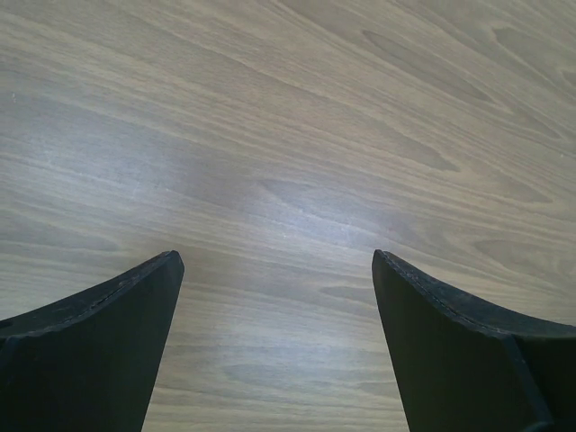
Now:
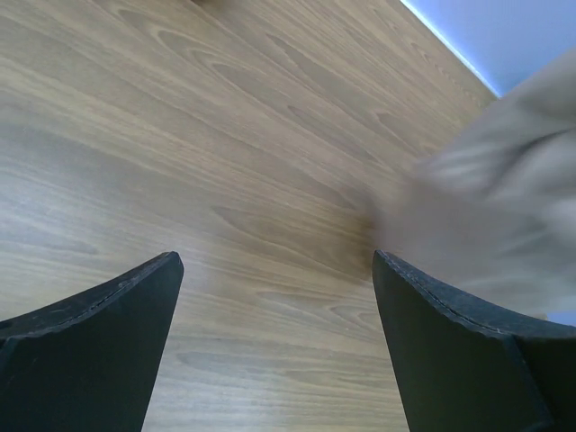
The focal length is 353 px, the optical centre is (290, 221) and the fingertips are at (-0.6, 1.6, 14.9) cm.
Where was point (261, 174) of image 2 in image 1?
[326, 131]
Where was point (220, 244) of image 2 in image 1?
[274, 230]
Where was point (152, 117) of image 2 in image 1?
[175, 65]
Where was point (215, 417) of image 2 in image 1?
out of view
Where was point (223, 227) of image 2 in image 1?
[277, 207]
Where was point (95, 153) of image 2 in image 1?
[104, 121]
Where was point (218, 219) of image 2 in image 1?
[270, 196]
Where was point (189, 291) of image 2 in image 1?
[233, 289]
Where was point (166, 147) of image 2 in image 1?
[196, 104]
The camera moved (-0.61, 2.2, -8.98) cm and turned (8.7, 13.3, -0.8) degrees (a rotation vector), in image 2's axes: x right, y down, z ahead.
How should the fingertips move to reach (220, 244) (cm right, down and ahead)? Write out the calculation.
In image 1: (274, 230)
Lens distortion: small
With the camera's turn undone = (274, 230) rotated by (-8.7, -13.3, 0.8) degrees = (188, 285)
Parallax in y = 285 - 244 = 41 px
Pixels from centre = 285 - 221 = 64 px
Depth = (focal length * move down - pixels from centre * move ahead) / parallax = (353 * 2.2 - 64 * (-8.98)) / 41 = (776.6 - (-574.72)) / 41 = 1351.32 / 41 = 33.0 cm
Right of the camera = (x - centre x) * depth / focal length = (220 - 290) * 33.0 / 353 = -6.5 cm
Down from the camera = (y - centre y) * depth / focal length = (244 - 221) * 33.0 / 353 = 2.2 cm
From the fingertips = (right, down, depth) - fingertips = (-6.5, 2.2, 33.0) - (-0.6, 1.6, 14.9) = (-5.9, 0.6, 18.1) cm
Between the fingers? no
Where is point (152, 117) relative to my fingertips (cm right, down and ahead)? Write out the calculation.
In image 1: (175, 65)
Lens distortion: small
With the camera's turn undone = (175, 65) rotated by (-8.7, -13.3, 0.8) degrees = (87, 111)
Parallax in x = 87 - 152 = -65 px
Pixels from centre = 87 - 290 = -203 px
Depth = (focal length * move right - pixels from centre * move ahead) / parallax = (353 * (-0.61) - (-203) * (-8.98)) / (-65) = (-215.33 - 1822.94) / (-65) = -2038.27 / (-65) = 31.4 cm
Right of the camera = (x - centre x) * depth / focal length = (152 - 290) * 31.4 / 353 = -12.3 cm
Down from the camera = (y - centre y) * depth / focal length = (117 - 221) * 31.4 / 353 = -9.3 cm
From the fingertips = (right, down, depth) - fingertips = (-12.3, -9.3, 31.4) - (-0.6, 1.6, 14.9) = (-11.7, -10.9, 16.5) cm
Between the fingers? no
